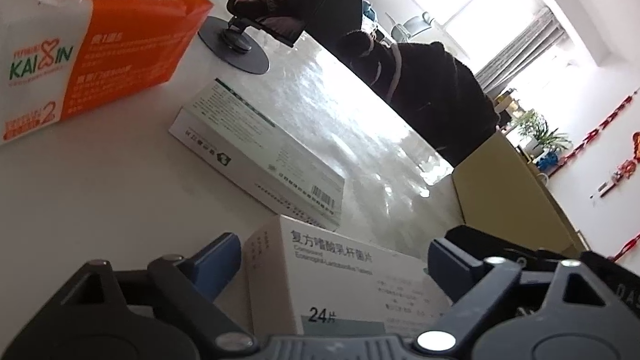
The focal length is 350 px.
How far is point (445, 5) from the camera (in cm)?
414.4
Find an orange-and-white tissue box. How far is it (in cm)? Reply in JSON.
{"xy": [78, 27], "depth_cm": 9.1}
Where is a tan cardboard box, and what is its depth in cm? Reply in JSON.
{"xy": [509, 198], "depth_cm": 39.5}
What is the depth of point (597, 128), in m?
2.77
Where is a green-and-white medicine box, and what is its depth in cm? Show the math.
Position in the image: (259, 161)
Opposite edges: (189, 102), (340, 221)
Size in the image = sqrt((340 - 189)**2 + (221 - 102)**2) = 192 px
Physical size ~ 11.1 cm
Depth = focal length * physical size / size in the image = 350 * 11.1 / 192 = 20.2 cm
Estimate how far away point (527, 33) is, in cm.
404.9
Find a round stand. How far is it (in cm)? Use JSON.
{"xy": [234, 52], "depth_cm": 29.7}
